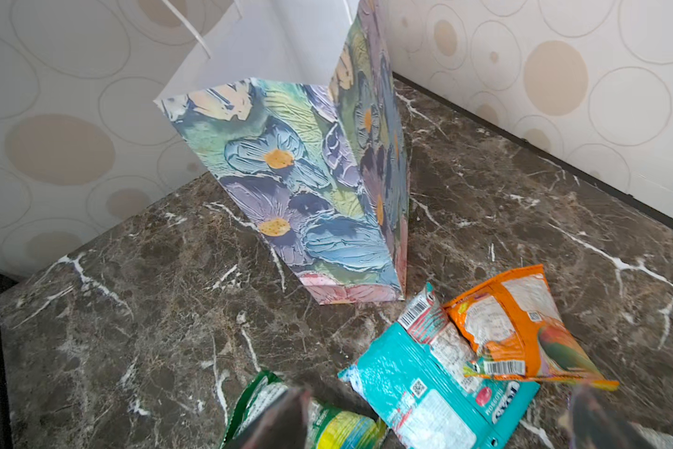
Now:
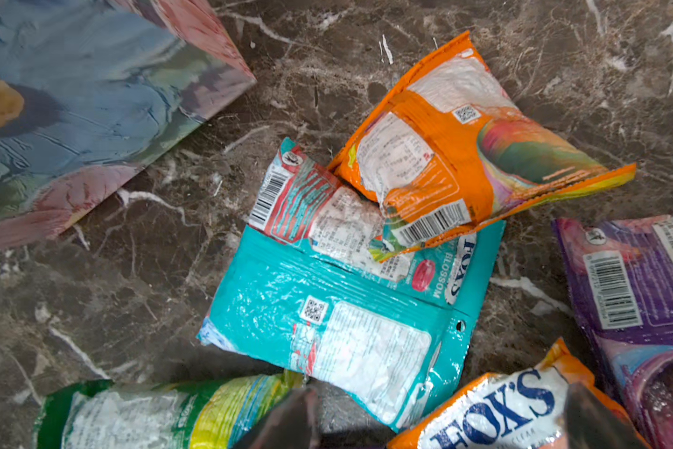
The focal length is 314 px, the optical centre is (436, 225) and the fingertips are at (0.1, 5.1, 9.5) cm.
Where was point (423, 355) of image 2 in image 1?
out of view
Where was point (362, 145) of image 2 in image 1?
[473, 307]
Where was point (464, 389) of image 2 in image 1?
out of view
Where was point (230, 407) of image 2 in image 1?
[346, 426]
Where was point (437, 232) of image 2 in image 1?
[504, 373]
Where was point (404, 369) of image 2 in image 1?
out of view
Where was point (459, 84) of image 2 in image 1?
[532, 296]
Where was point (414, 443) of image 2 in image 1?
out of view
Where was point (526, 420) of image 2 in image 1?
out of view
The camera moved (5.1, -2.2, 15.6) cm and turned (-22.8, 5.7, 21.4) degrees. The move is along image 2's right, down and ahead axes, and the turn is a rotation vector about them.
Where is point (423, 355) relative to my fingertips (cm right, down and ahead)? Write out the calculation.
Match in image 1: out of view, so can't triangulate
Depth by eye ≈ 18.5 cm
Right of the camera ≈ -0.8 cm
Down from the camera ≈ 7.2 cm
Offset = (right, down, depth) − fingertips = (-0.8, 7.2, 18.5) − (0.1, 5.1, 9.5) = (-0.9, 2.1, 9.0) cm
Would closing now pinch that exact spot? no
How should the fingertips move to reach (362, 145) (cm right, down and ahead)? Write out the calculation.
Match in image 1: (473, 307)
Lens distortion: small
Corrected for the turn = (473, 307) rotated by (22.8, -5.7, -21.4) degrees = (445, 170)
Shift in x = 445 − 362 = 83 px
Pixels from centre = 445 − 436 = 9 px
Depth = (focal length × move right − pixels from centre × move ahead) / shift = (314 × 5.1 − 9 × 15.6) / 83 = (1601.4 − 140.4) / 83 = 1461 / 83 = 17.6 cm
Right of the camera ≈ -4.1 cm
Down from the camera ≈ -4.2 cm
Offset = (right, down, depth) − fingertips = (-4.1, -4.2, 17.6) − (0.1, 5.1, 9.5) = (-4.2, -9.3, 8.1) cm
Would closing now pinch that exact spot? no
